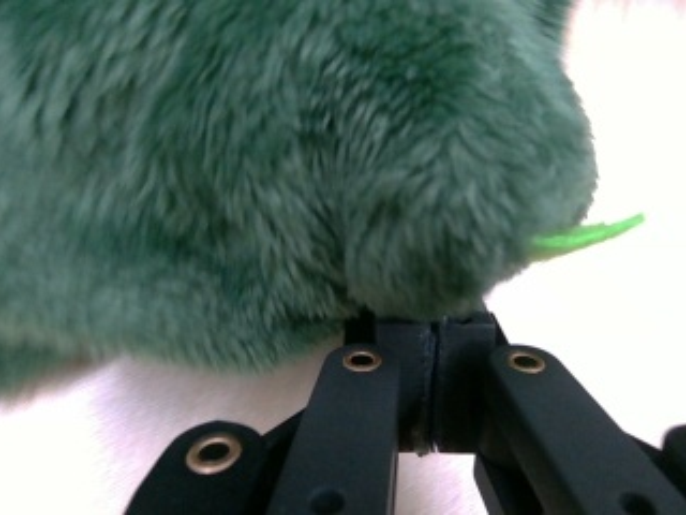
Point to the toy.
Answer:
(241, 162)

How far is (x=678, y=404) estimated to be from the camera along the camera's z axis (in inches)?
4.51

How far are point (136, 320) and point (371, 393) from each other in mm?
46

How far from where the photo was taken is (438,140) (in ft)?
0.229

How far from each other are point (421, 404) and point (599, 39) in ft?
0.509

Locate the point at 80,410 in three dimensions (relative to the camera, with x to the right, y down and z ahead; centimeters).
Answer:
(-5.7, 3.3, 10.4)

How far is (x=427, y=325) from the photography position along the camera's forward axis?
79mm

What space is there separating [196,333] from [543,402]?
0.058m

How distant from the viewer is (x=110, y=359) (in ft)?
0.348

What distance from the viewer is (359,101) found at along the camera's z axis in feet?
0.268

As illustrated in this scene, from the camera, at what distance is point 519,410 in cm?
6.0

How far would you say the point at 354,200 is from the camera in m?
0.074

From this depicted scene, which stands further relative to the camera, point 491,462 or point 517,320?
point 517,320

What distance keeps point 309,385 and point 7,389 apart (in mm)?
67

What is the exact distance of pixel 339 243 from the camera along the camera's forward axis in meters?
0.078

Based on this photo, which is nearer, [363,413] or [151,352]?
[363,413]

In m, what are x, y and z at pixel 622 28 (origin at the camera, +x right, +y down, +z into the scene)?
(0.104, -0.085, 0.165)

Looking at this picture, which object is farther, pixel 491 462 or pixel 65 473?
pixel 65 473
